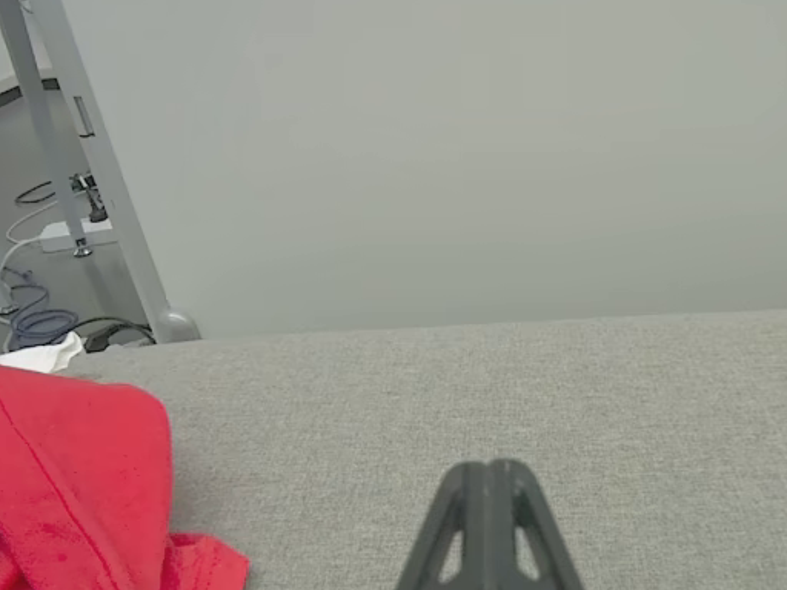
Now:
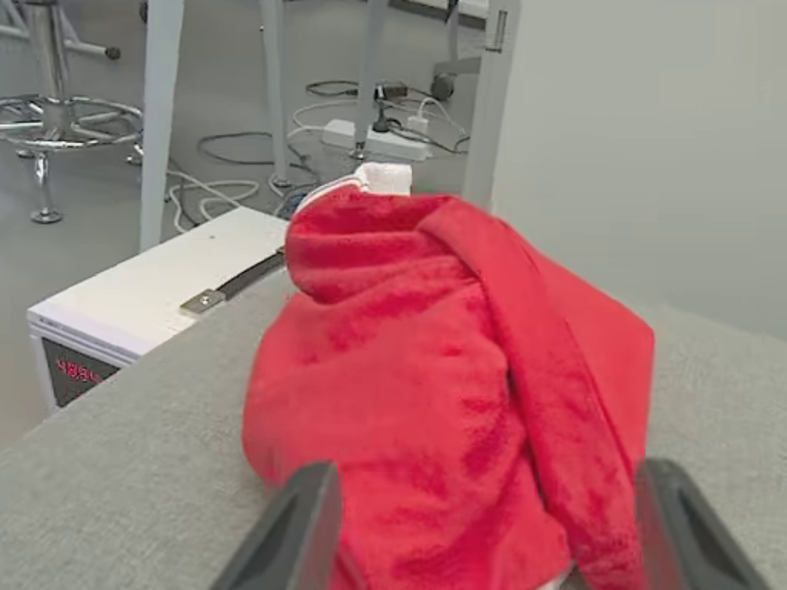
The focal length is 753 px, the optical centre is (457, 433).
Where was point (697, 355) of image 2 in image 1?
[295, 386]
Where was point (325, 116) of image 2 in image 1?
[37, 224]
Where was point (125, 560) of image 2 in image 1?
out of view
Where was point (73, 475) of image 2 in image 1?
out of view
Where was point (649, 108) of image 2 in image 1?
[249, 146]
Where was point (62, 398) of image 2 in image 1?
out of view
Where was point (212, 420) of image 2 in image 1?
out of view
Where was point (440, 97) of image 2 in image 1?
hidden
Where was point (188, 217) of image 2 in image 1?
out of view
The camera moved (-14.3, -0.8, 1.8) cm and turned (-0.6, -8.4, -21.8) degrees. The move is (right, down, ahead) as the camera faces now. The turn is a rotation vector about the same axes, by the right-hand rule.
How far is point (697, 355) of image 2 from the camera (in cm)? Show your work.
Same point in image 1: (295, 386)
Lens distortion: small
Without the rotation = (295, 386) rotated by (0.6, 8.4, 21.8) degrees = (435, 344)
Disparity in x = 435 − 697 = -262 px
Pixels from centre = 435 − 457 = -22 px
Depth = (focal length × move right − pixels from centre × move ahead) ÷ disparity = (753 × (-14.3) − (-22) × 1.8) ÷ (-262) = (-10767.9 − (-39.6)) ÷ (-262) = -10728.3 ÷ (-262) = 40.9 cm
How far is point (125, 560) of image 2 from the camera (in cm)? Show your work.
Same point in image 1: out of view, so can't triangulate
Depth by eye ≈ 25.8 cm
